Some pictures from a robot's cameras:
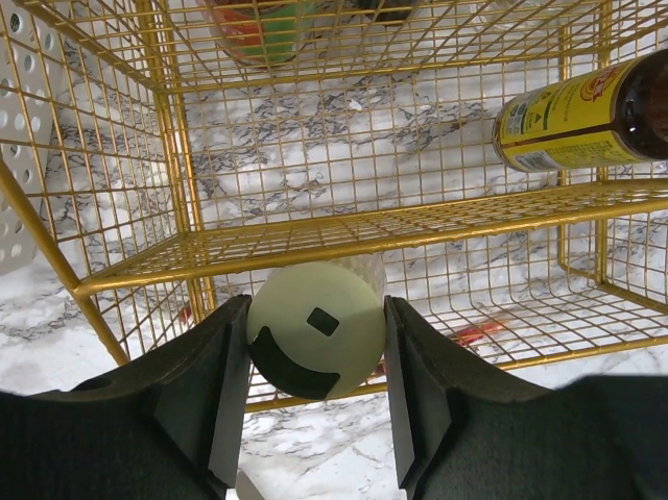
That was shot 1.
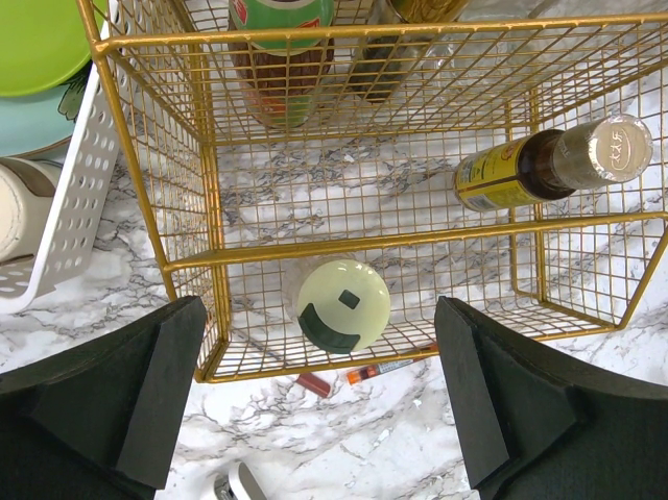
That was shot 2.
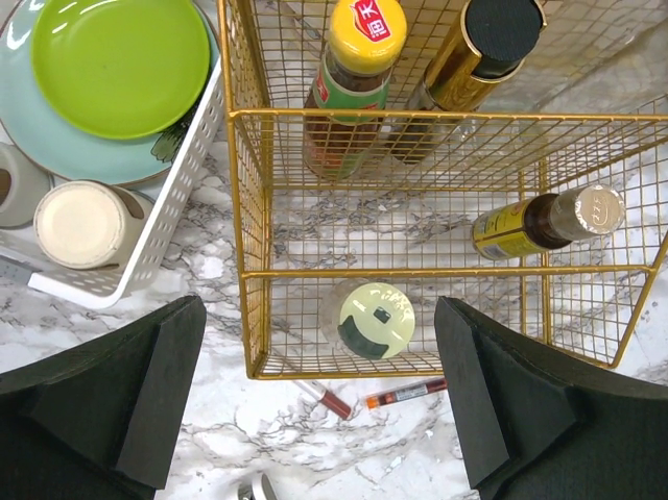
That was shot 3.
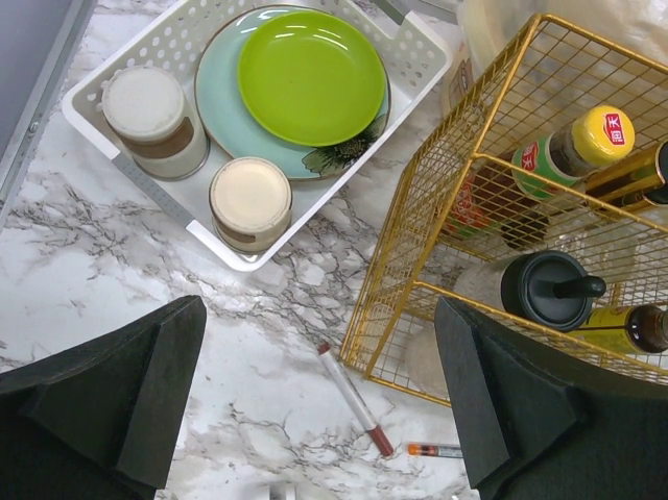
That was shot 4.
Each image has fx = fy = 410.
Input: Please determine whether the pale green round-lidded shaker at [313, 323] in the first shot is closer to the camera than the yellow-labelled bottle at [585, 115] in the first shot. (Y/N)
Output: Y
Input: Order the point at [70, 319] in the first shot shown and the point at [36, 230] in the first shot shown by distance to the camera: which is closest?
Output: The point at [36, 230] in the first shot shown
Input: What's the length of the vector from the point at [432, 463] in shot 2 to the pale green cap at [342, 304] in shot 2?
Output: 25.7 cm
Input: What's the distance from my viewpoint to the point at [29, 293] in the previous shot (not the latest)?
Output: 37.3 cm
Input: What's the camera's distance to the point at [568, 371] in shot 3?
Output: 7.8 cm
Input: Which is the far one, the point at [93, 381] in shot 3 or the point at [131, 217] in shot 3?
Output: The point at [131, 217] in shot 3
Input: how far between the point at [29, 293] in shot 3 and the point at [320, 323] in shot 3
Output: 26.9 cm
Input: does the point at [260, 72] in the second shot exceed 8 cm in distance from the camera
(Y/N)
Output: Y
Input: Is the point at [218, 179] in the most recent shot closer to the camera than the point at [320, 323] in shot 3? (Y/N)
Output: Y
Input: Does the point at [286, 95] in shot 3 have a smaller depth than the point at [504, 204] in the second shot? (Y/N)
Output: N
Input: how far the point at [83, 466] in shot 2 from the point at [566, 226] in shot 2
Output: 21.1 cm
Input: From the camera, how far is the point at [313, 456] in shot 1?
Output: 31.2 cm
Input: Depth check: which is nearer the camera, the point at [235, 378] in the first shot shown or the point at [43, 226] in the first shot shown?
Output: The point at [43, 226] in the first shot shown
